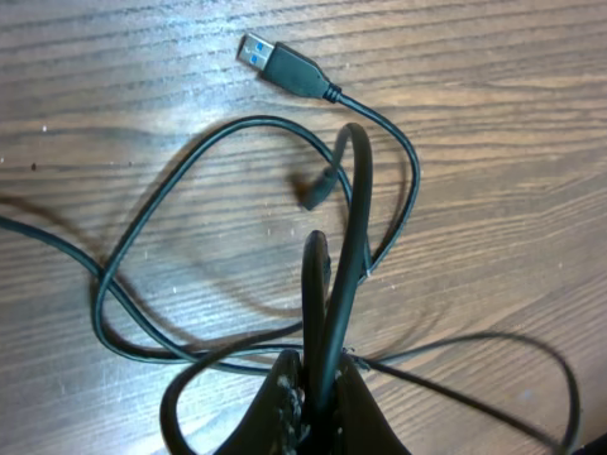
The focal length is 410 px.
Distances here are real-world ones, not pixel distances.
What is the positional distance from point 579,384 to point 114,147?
434mm

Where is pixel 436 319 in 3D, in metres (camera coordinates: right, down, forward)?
(0.091, 0.063, 0.276)

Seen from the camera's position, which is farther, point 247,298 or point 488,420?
point 488,420

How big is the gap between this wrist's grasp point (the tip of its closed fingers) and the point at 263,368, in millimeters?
148

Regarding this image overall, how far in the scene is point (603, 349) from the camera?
0.37m

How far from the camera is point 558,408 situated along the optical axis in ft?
1.21

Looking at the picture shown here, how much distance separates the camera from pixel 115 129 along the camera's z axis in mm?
173

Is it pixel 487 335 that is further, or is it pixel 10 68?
pixel 487 335

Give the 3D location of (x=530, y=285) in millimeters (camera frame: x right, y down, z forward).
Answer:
(173, 44, 304)

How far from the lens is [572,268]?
31.9cm

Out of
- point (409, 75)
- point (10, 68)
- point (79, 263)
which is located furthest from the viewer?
point (409, 75)

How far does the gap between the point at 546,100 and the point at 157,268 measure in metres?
0.26

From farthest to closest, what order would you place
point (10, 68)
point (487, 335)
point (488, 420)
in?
point (488, 420), point (487, 335), point (10, 68)

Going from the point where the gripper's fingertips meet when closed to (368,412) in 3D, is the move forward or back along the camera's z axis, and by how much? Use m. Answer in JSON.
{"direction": "back", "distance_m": 0.030}

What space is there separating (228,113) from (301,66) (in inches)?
1.54

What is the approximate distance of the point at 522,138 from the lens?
0.26 m

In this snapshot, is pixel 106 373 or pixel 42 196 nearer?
pixel 42 196

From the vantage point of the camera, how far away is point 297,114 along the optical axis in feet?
0.66

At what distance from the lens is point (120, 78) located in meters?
0.17

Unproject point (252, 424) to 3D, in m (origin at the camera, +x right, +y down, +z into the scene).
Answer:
(-0.008, 0.030, 0.062)

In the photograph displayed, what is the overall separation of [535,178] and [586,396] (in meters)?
0.25

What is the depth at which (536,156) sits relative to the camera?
0.884ft

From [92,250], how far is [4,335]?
0.165 feet

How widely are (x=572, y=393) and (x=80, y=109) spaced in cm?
44.8

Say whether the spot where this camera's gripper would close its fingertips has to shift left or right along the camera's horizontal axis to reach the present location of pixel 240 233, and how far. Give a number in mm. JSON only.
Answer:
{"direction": "left", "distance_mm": 34}

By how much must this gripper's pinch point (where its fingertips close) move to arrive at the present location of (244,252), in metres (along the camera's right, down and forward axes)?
(-0.033, -0.021, 0.114)

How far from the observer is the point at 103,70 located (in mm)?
165
